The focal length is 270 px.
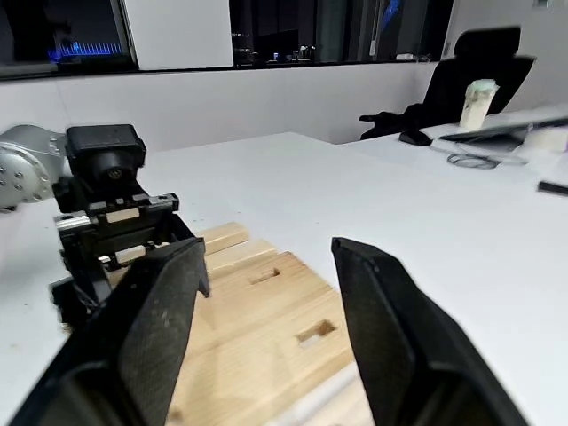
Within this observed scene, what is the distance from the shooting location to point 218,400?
18.7 cm

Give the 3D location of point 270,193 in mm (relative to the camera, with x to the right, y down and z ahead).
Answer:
(-18, -69, 536)

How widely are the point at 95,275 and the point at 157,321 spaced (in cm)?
12.8

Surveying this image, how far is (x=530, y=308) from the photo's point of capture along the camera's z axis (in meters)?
0.275

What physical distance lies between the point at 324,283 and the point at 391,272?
0.696ft

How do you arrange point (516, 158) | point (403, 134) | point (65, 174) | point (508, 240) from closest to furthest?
1. point (65, 174)
2. point (508, 240)
3. point (516, 158)
4. point (403, 134)

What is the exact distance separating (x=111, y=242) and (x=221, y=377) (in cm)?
12.7

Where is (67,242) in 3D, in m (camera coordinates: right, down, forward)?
(-0.140, 0.010, 0.179)

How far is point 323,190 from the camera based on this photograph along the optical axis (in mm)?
543

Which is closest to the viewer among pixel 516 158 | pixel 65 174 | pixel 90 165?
pixel 90 165

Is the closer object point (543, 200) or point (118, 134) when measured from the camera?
point (118, 134)

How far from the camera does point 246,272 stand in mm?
298

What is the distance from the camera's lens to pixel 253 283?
0.283 metres

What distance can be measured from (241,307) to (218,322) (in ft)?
0.082

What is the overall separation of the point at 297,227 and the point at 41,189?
30.7 centimetres

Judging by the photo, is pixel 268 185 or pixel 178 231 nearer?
pixel 178 231

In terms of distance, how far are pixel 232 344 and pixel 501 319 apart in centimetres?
26.2

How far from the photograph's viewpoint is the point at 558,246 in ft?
1.176

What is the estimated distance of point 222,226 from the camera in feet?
1.276

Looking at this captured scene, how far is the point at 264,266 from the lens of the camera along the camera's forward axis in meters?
0.306

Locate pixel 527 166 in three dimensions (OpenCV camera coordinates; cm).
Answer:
(57.1, -14.1, 61.5)

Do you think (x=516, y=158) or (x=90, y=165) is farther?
(x=516, y=158)

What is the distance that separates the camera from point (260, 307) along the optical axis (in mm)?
254
